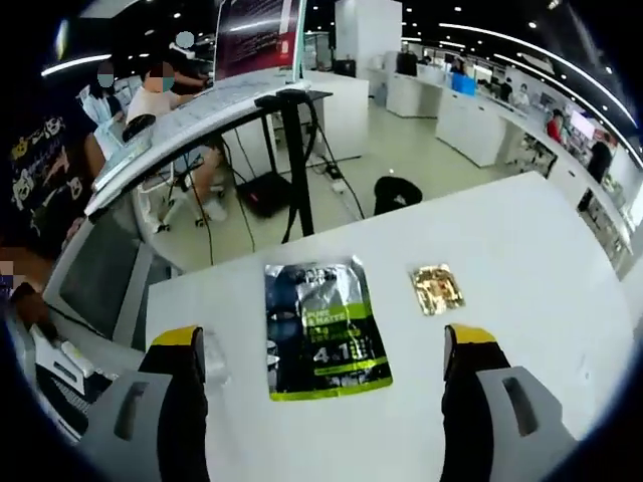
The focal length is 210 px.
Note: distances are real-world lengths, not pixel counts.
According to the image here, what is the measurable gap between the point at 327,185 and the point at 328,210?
0.30 m

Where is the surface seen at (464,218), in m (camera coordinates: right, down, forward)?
(0.238, -0.032, 0.302)

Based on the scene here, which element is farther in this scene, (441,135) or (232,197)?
(441,135)

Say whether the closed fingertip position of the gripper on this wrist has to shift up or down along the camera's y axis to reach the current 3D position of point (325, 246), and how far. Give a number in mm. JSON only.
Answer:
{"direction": "up", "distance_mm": 44}

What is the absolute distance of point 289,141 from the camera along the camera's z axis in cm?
41.2

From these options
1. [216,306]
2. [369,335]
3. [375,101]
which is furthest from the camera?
[375,101]

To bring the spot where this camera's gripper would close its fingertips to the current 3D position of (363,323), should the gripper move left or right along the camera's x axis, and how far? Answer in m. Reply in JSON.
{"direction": "right", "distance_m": 0.029}

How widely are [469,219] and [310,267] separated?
27.6cm

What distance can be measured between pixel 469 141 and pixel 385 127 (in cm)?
118.3

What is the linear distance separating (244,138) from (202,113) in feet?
4.73

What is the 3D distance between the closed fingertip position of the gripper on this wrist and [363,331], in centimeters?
8.4

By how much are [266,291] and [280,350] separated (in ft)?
0.23

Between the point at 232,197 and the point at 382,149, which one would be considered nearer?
the point at 232,197

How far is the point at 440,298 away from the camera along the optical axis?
21.5cm

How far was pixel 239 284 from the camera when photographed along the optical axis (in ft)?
0.79

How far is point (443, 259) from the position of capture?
252 millimetres

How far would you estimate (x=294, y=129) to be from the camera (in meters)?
0.39

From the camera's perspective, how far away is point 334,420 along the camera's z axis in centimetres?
14.1

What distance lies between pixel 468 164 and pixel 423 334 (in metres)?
2.62

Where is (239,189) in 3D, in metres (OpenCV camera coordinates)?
(-0.655, -0.377, 1.552)

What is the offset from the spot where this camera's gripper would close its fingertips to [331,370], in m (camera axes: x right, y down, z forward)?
(-0.004, 0.070, 0.045)

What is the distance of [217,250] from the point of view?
4.147ft

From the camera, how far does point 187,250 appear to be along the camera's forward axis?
4.169 feet

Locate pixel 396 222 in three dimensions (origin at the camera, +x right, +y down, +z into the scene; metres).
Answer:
(0.107, -0.022, 0.299)

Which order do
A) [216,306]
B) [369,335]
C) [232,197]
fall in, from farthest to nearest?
[232,197]
[216,306]
[369,335]

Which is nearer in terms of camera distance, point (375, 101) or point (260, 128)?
point (260, 128)

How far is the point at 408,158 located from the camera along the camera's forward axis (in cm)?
200.0
